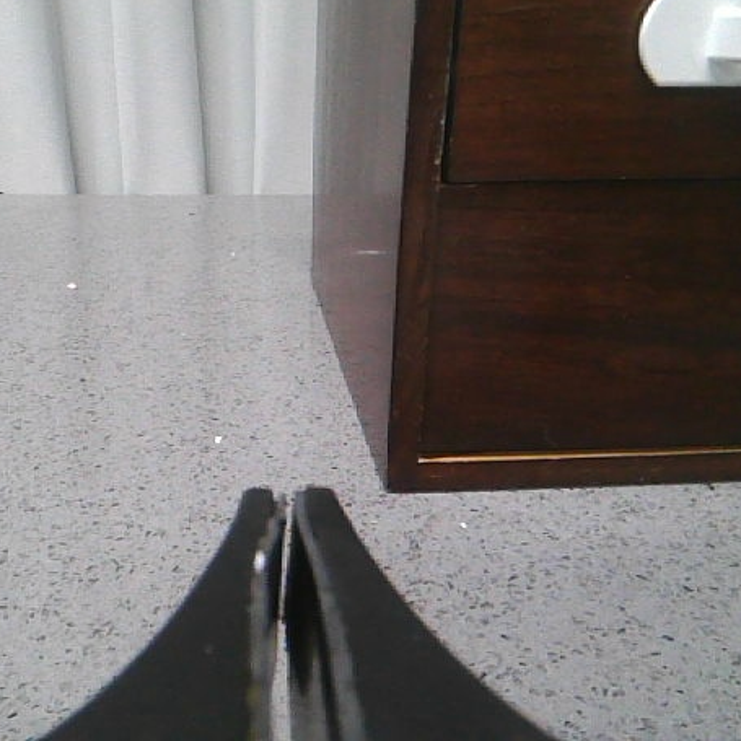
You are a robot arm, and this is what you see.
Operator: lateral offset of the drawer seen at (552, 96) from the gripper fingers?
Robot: The lateral shift required before the jaws line up with the drawer seen at (552, 96) is 0.085 m to the right.
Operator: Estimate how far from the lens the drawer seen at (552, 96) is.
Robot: The camera is separated from the drawer seen at (552, 96) by 0.251 m.
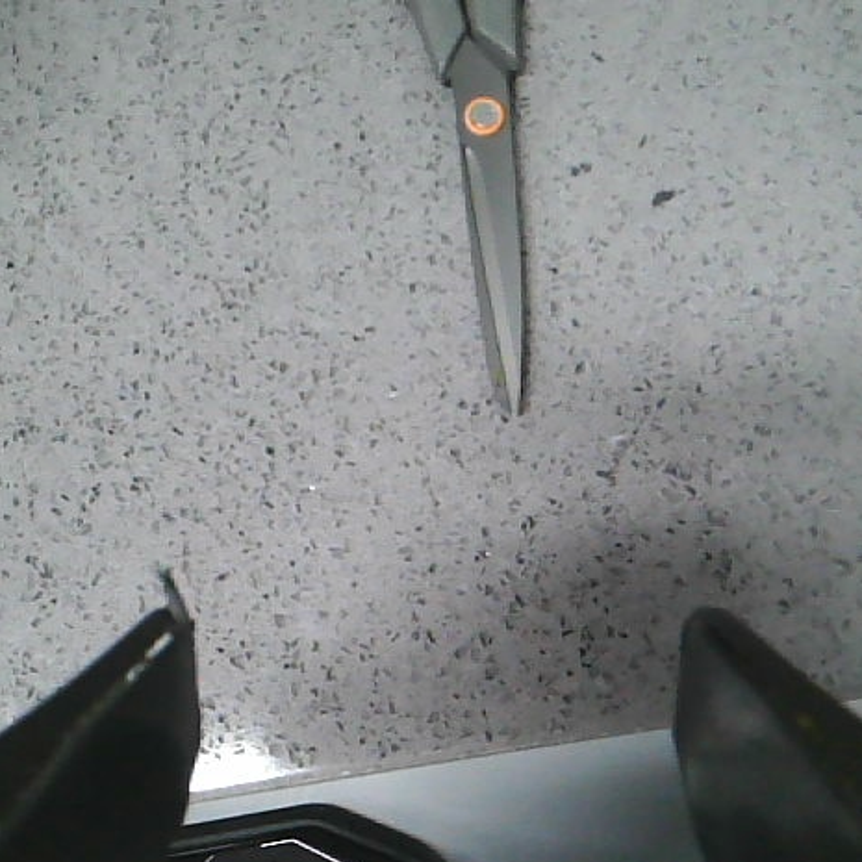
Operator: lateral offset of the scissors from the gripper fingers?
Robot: The lateral shift required before the jaws line up with the scissors is 0.009 m to the right.
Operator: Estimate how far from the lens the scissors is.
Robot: The camera is separated from the scissors by 0.253 m.
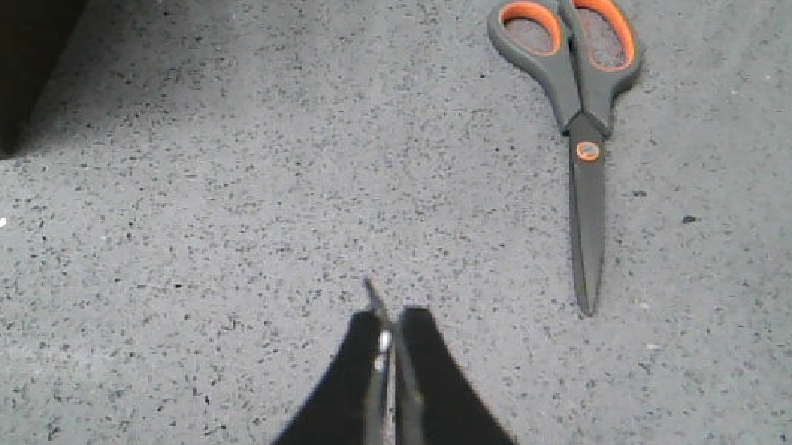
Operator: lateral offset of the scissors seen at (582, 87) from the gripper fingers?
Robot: The lateral shift required before the jaws line up with the scissors seen at (582, 87) is 0.095 m to the right.
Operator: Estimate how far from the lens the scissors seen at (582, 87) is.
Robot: The camera is separated from the scissors seen at (582, 87) by 0.365 m.
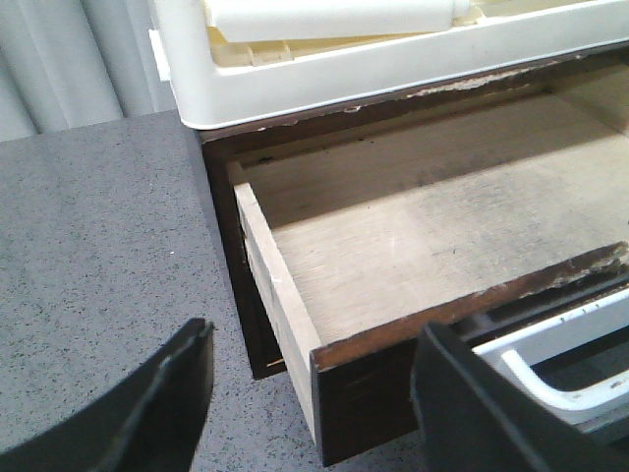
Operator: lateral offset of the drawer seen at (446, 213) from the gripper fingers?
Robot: The lateral shift required before the jaws line up with the drawer seen at (446, 213) is 0.090 m to the right.
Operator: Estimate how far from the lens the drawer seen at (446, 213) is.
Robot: The camera is separated from the drawer seen at (446, 213) by 0.320 m.
